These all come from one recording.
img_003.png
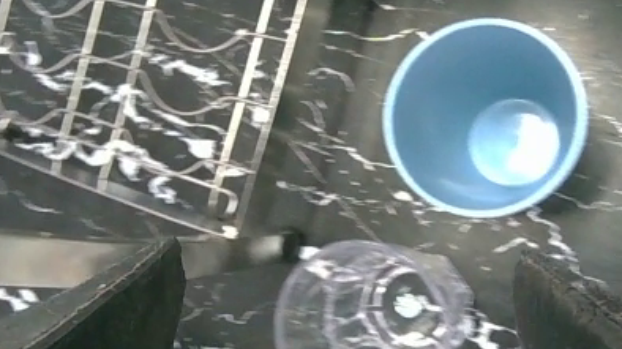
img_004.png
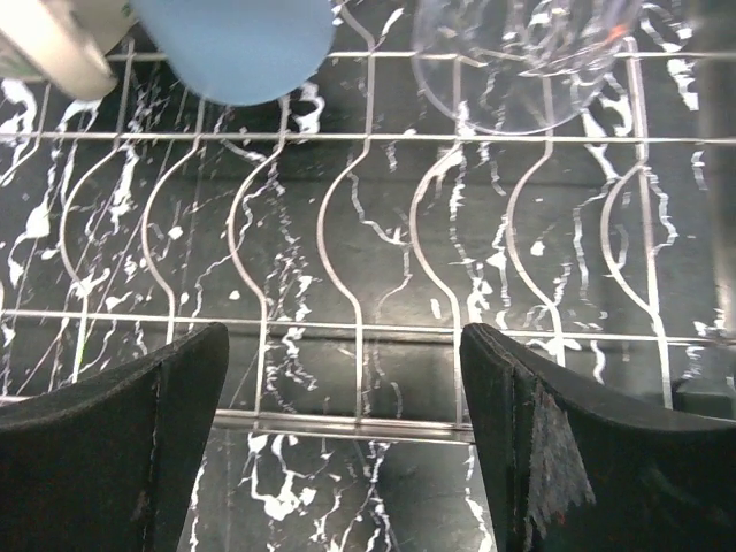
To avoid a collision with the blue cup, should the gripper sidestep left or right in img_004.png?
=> right
